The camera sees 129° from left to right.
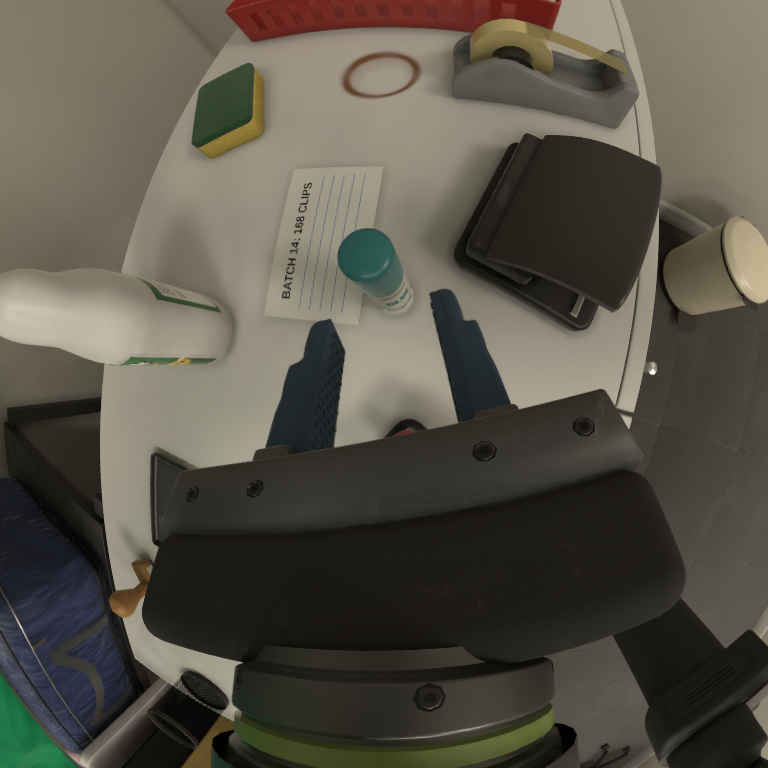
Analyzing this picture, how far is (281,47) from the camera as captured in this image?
23.5 centimetres

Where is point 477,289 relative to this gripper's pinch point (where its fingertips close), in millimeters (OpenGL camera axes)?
(63, 37, -68)

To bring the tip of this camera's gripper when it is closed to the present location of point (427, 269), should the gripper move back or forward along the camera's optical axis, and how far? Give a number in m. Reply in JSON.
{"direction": "forward", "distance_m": 0.074}

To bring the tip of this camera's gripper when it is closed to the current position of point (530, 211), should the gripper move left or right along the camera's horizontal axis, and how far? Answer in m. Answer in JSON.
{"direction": "right", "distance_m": 0.083}

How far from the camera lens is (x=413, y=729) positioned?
26 mm

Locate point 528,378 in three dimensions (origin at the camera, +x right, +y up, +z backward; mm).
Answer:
(99, 4, -218)

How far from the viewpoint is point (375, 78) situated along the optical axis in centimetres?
22.2

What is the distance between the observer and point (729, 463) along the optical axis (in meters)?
0.824

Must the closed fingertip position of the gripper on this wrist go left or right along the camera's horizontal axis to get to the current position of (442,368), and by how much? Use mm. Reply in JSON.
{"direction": "right", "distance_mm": 39}

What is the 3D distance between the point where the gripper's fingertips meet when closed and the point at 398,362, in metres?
0.082

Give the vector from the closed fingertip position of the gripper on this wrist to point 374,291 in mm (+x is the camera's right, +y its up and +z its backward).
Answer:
(-5, 16, -5)

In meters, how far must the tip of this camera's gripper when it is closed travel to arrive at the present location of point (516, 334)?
0.111

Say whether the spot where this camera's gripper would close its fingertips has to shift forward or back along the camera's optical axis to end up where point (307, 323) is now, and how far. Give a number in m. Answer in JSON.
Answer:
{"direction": "forward", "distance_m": 0.091}

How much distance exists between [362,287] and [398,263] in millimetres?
20

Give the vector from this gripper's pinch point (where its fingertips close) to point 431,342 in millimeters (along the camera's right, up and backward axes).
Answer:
(32, 1, -76)

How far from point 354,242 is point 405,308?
0.293ft

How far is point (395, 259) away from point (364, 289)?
23 mm

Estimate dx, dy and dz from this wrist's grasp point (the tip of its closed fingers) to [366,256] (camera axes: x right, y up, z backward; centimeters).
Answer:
(-0.8, 2.6, 1.7)

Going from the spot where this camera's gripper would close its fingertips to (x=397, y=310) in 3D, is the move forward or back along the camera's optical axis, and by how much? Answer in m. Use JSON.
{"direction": "forward", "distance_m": 0.065}

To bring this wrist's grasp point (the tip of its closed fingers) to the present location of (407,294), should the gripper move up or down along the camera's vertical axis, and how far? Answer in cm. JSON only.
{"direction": "up", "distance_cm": 2.6}
